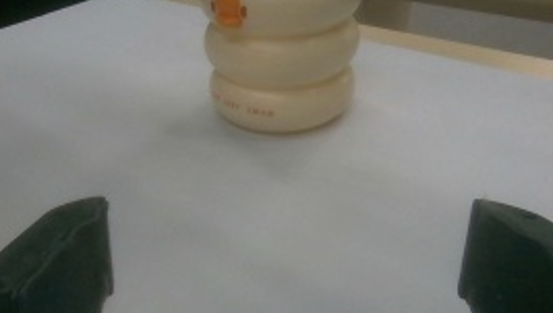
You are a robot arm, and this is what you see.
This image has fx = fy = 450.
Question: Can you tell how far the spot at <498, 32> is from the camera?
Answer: Roughly 159.0 cm

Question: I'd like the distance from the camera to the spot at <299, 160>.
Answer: Roughly 28.6 cm

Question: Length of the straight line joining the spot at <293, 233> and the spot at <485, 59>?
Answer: Roughly 32.2 cm

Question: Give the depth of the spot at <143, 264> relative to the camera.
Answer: Roughly 21.5 cm

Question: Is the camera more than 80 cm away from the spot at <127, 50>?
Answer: No

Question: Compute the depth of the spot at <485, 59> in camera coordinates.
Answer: Roughly 45.5 cm

